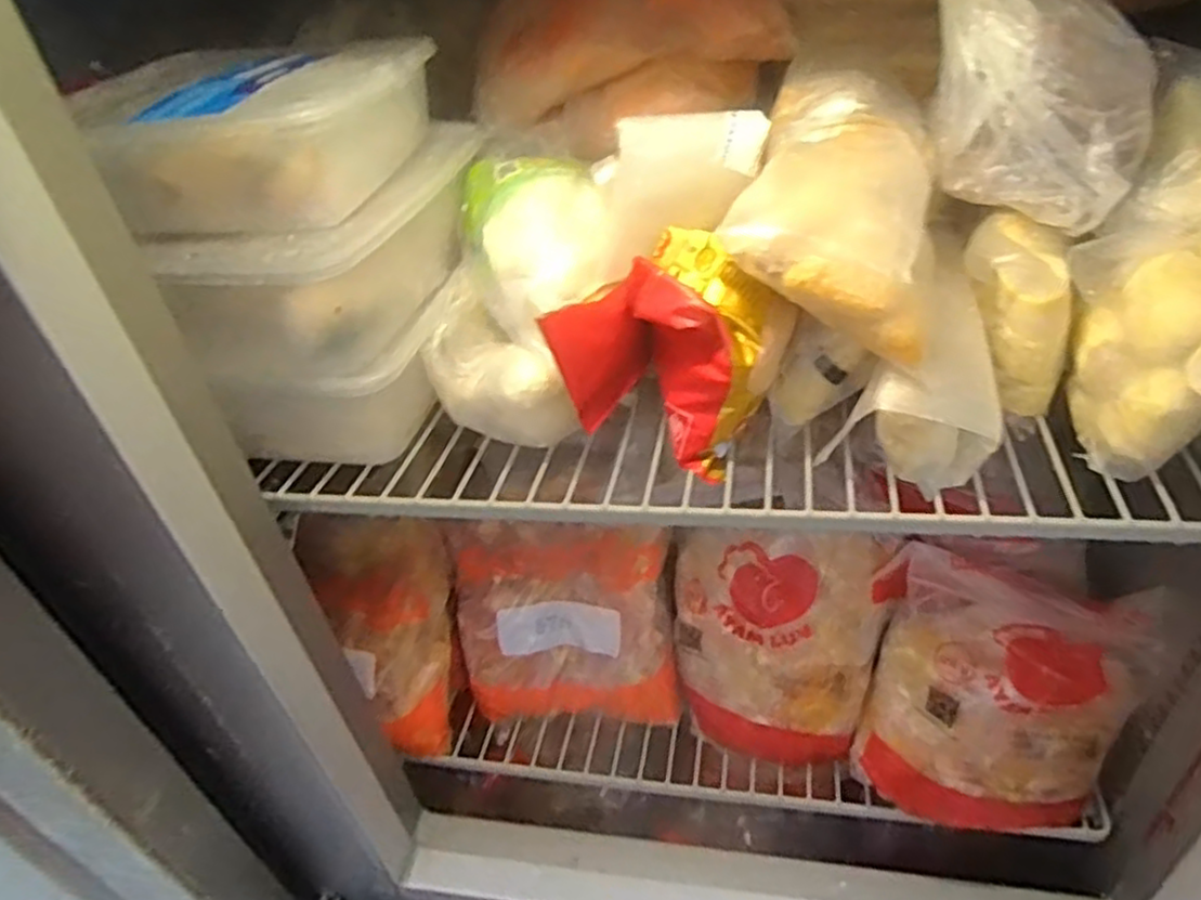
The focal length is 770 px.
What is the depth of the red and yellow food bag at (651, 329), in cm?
39.3
